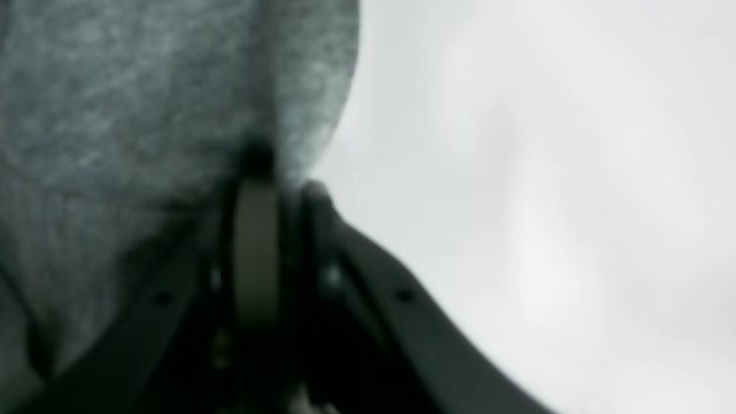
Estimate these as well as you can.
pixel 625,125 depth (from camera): 12.3 cm
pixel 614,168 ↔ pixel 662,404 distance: 5.1 cm
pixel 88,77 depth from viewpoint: 9.8 cm
